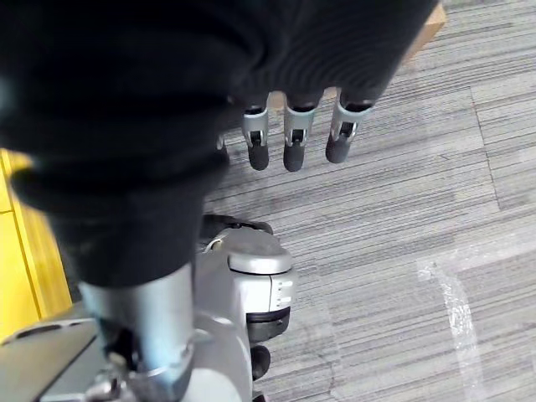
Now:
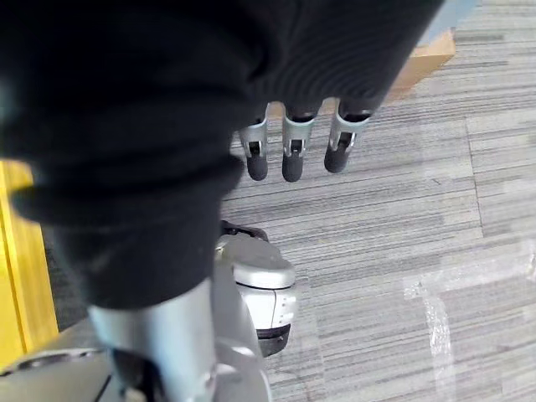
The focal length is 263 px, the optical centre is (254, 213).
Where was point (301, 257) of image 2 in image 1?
[307, 247]
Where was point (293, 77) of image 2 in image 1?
on the gripper
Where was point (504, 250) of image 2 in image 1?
[524, 223]
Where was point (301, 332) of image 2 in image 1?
[314, 320]
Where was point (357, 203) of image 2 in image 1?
[361, 188]
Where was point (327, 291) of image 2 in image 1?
[338, 278]
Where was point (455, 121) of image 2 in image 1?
[459, 92]
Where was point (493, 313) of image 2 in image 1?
[517, 289]
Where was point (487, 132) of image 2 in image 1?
[496, 100]
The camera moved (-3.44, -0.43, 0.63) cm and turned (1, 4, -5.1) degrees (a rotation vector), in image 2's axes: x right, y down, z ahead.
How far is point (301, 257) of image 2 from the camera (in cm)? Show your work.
Same point in image 1: (307, 247)
Lens distortion: small
With the camera's turn undone = (307, 247) rotated by (-1, -4, 5.1) degrees = (285, 255)
Disparity in x = 285 - 301 = -16 px
Pixels from centre = 285 - 254 = 31 px
Depth = (focal length · move right - pixels from centre · move ahead) / disparity = (263 · (-3.44) - 31 · 0.63) / (-16) = (-904.72 - 19.53) / (-16) = -924.25 / (-16) = 57.8 cm
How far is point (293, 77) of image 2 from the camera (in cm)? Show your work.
Same point in image 1: it moves with the camera, so can't triangulate
Depth ≈ 7.9 cm
